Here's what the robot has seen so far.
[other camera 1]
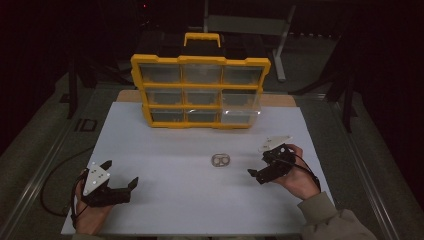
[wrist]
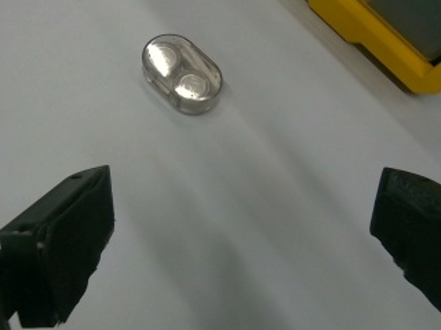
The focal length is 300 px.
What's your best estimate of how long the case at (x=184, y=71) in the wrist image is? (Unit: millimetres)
65 mm
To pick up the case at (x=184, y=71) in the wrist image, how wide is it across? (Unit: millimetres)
43 mm
